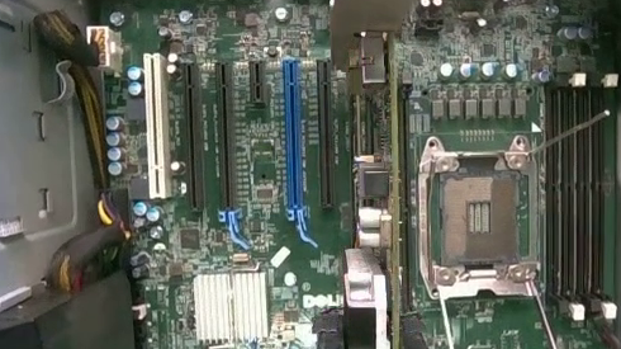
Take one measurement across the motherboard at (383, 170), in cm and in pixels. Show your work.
Real size ≈ 31.5 cm
Opposite edges: (110, 173), (614, 169)
Size in the image = √((614 - 110)² + (173 - 169)²) = 504 px
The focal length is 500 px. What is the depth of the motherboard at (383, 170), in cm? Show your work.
Distance = focal length × real size / size in the image = 500 × 31.5 / 504 = 31.2 cm
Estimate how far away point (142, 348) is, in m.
0.31
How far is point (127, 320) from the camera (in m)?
0.28
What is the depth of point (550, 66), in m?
0.32
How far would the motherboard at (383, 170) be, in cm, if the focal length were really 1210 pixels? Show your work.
Distance = focal length × real size / size in the image = 1210 × 31.5 / 504 = 75.6 cm
